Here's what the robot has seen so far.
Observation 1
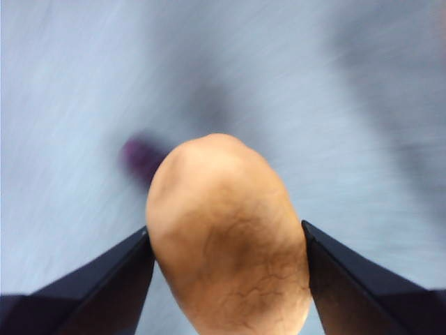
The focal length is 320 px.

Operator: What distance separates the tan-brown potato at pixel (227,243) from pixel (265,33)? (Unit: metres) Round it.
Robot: 0.37 m
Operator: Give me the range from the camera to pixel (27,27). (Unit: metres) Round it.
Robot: 0.37 m
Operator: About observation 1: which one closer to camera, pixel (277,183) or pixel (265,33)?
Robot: pixel (277,183)
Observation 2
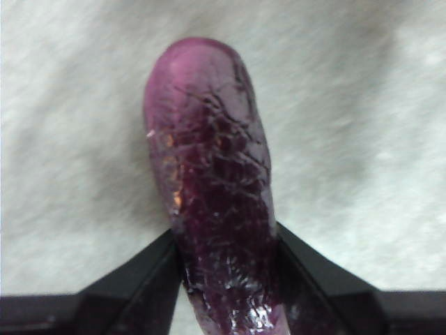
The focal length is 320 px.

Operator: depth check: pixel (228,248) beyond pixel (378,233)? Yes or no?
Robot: no
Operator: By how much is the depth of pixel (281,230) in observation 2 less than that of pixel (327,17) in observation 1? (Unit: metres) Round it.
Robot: 0.30 m
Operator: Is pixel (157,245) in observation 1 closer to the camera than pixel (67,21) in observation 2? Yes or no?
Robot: yes
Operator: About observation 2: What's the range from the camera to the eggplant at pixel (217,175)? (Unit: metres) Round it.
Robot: 0.10 m
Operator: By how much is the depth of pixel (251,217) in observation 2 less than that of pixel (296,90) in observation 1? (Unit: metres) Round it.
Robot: 0.29 m
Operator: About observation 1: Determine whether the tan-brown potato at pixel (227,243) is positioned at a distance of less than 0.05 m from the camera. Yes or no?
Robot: no
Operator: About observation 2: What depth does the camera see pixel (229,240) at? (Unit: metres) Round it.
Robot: 0.10 m
